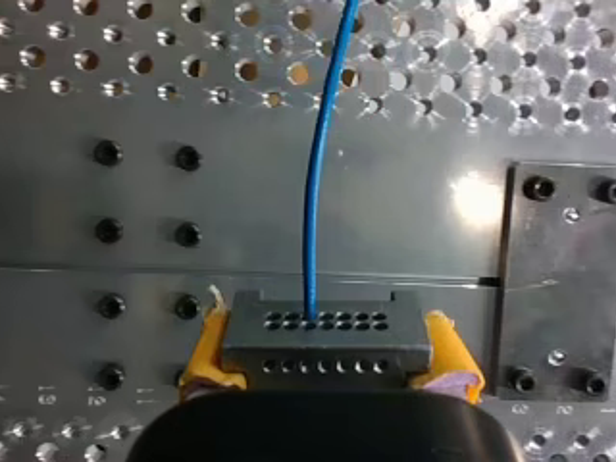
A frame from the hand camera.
distance camera the spot at pixel x=228, y=112
Measure in inches. Roughly 9.0 inches.
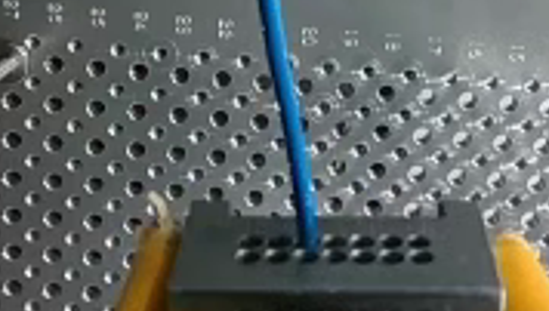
distance camera the spot at pixel x=482, y=143
Measure in inches. Roughly 17.8 inches.
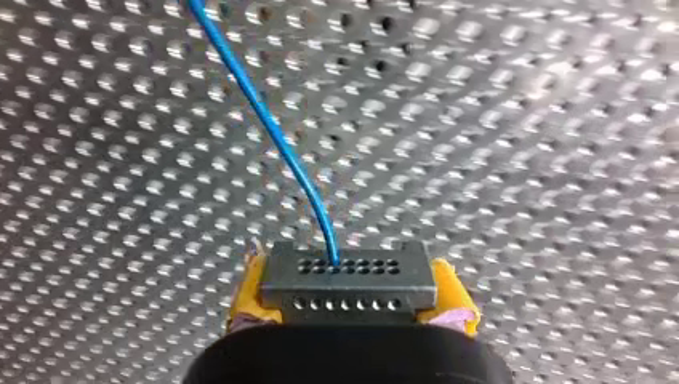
distance camera the bench at x=519, y=160
Measure in inches. Roughly 9.8 inches.
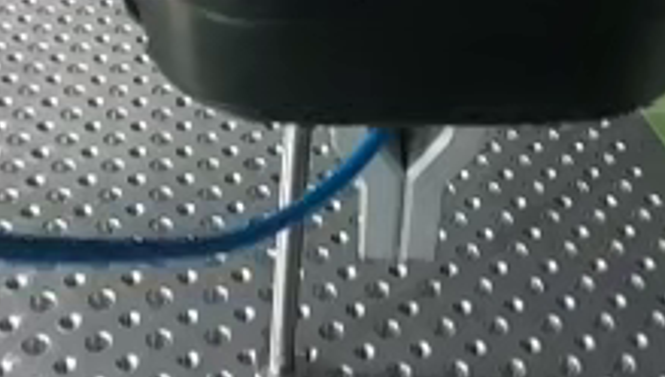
distance camera the thin upright post at x=283, y=269
Measure in inches. Roughly 10.6 inches.
